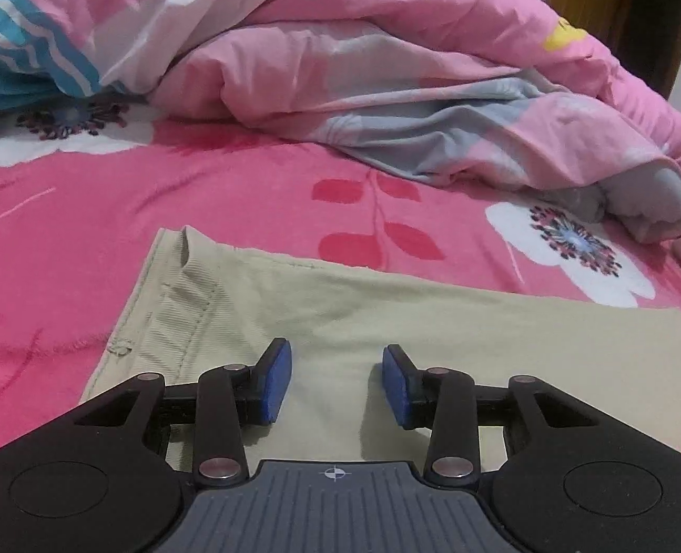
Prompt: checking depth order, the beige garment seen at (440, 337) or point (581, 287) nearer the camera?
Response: beige garment seen at (440, 337)

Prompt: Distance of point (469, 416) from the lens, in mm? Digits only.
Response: 78

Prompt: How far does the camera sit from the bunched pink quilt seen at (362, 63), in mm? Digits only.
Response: 341

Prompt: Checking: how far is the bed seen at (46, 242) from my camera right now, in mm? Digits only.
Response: 183

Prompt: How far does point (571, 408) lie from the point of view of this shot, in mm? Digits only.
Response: 73

